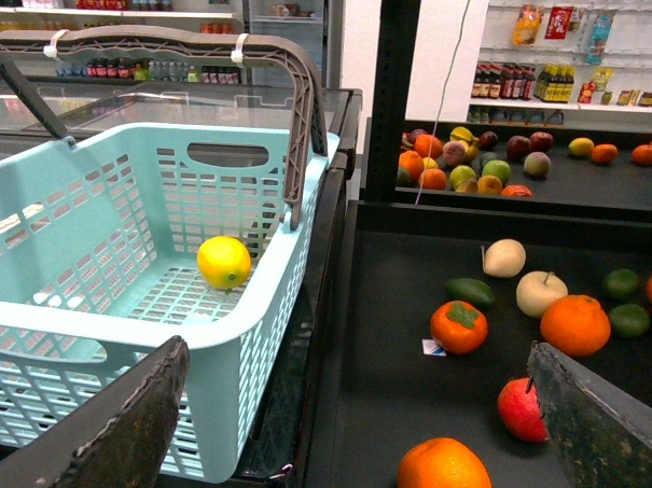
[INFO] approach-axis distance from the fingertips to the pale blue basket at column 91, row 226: 343 mm
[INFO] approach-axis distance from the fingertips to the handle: 264 mm
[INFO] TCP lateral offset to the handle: 136 mm to the left
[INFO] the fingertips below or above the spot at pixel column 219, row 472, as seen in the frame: above
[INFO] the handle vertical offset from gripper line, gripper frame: 54 mm up
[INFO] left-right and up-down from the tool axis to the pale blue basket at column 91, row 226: 256 mm to the left; 128 mm down
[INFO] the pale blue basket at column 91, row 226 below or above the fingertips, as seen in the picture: above
